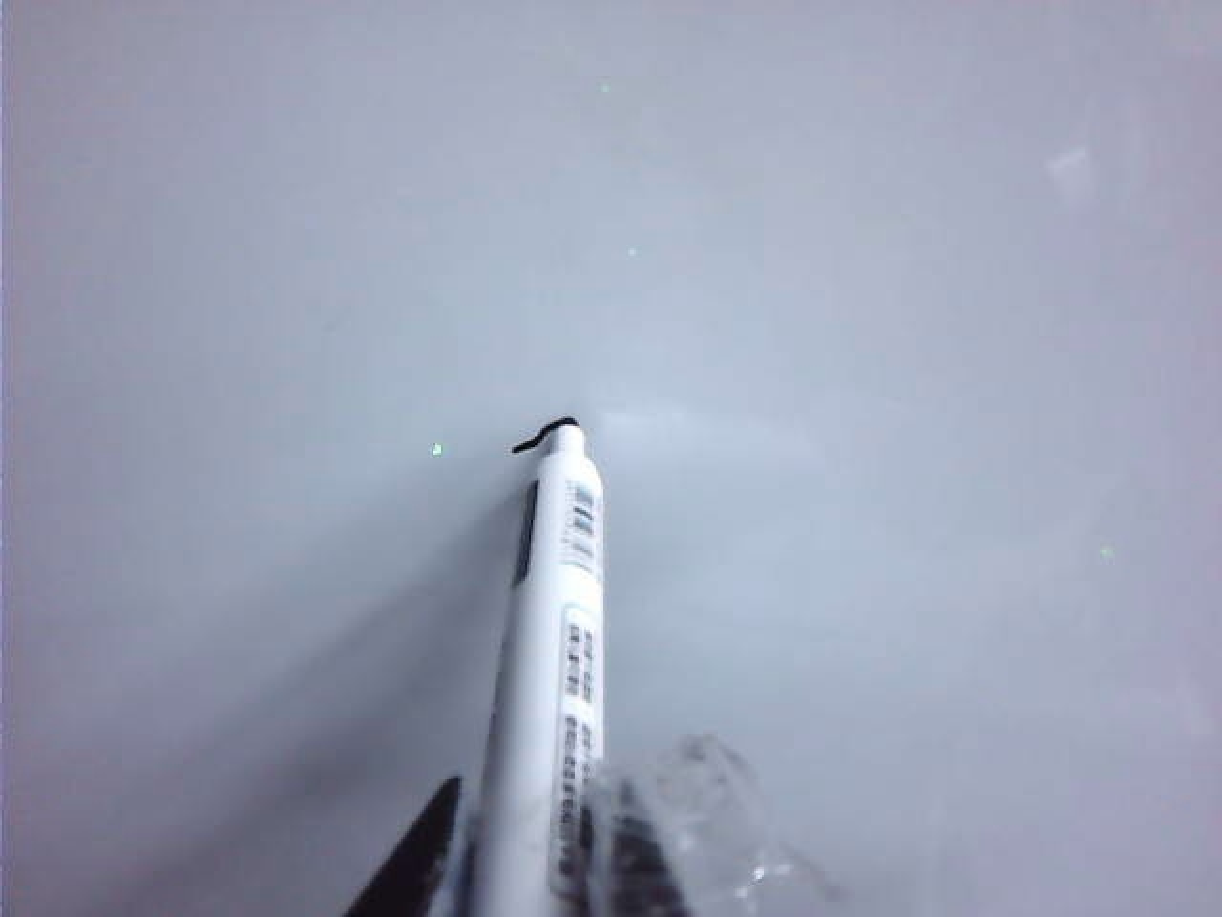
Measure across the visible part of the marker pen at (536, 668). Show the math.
Actual size: about 1.3 cm
Opposite edges: (500, 665), (601, 675)
Size in pixels = sqrt((601 - 500)^2 + (675 - 665)^2) = 101 px
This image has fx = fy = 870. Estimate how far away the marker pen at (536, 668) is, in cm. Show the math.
Distance from the camera = focal length * actual size / size in pixels = 870 * 1.3 / 101 = 11.2 cm
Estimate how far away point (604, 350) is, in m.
0.179
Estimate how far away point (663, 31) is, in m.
0.160
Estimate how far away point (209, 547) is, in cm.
21.8
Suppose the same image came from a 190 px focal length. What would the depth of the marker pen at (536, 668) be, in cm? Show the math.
Distance from the camera = focal length * actual size / size in pixels = 190 * 1.3 / 101 = 2.4 cm
